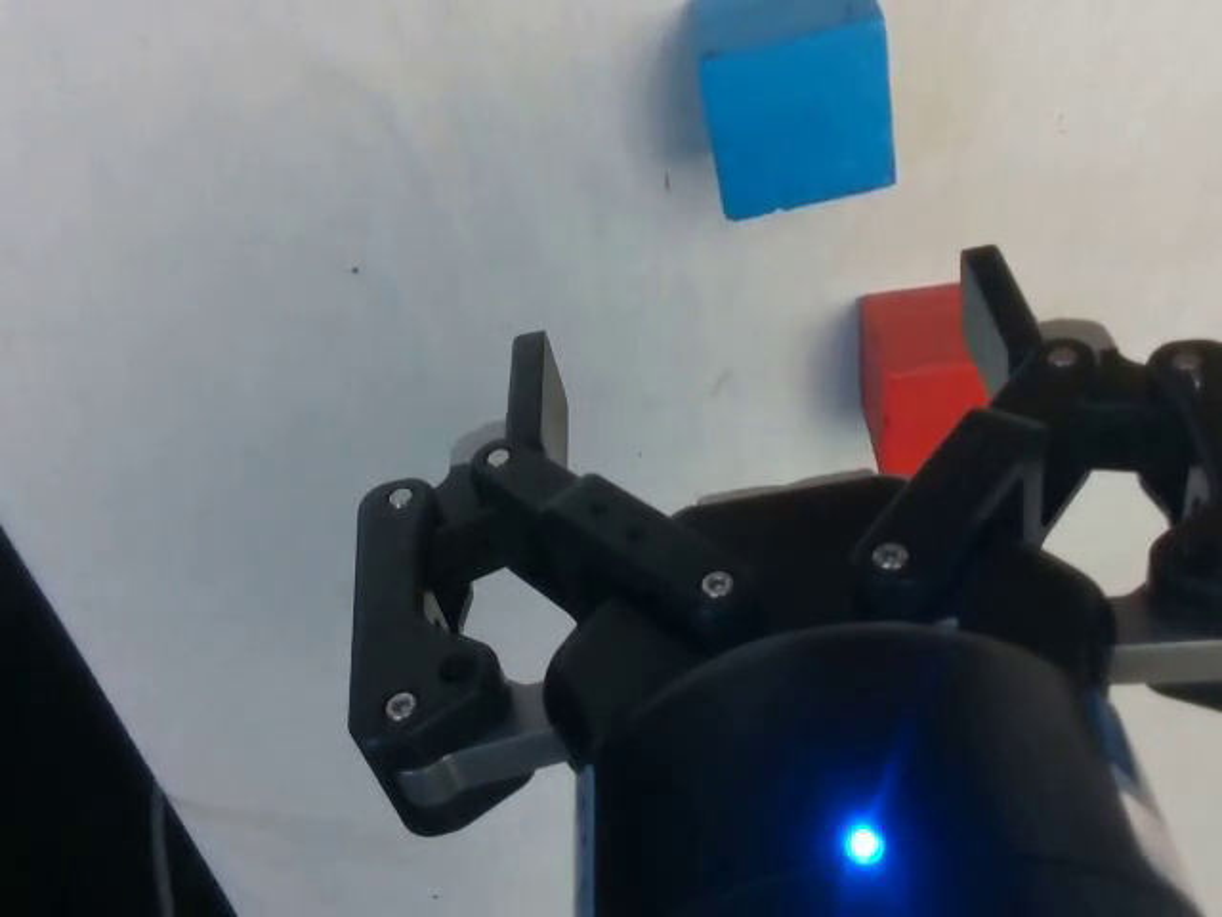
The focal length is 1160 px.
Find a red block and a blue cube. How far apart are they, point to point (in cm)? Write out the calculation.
Red block: at (923, 383), depth: about 37.6 cm
Blue cube: at (795, 86), depth: about 31.2 cm
Difference across the image: about 9.0 cm
Depth difference = 37.6 - 31.2 = 6.4 cm
Straight-line distance = sqrt(difference across the image^2 + depth difference^2) = sqrt(9.0^2 + 6.4^2) = 11.0 cm
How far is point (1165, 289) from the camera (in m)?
0.410
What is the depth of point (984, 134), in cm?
37.4
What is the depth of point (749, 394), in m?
0.439
